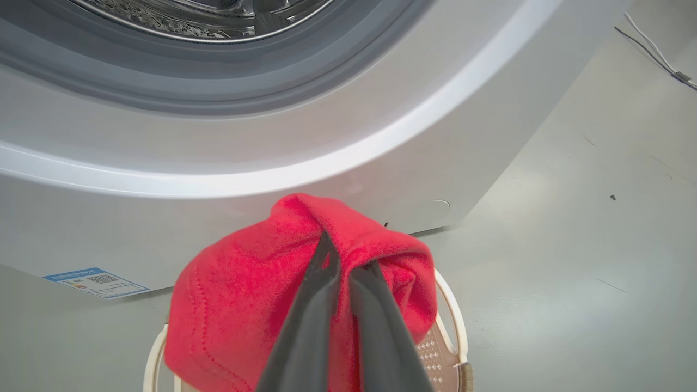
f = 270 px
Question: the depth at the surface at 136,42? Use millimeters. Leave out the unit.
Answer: 172

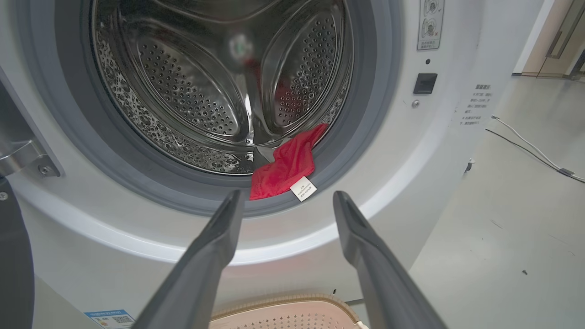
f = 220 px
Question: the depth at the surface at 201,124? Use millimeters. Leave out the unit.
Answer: 571

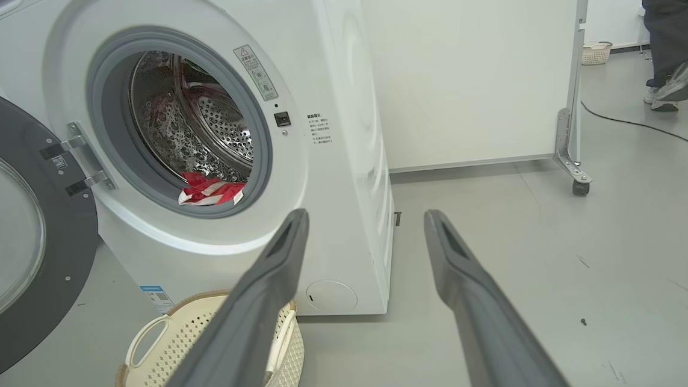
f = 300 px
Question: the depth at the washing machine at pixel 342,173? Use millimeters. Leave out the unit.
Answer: 494

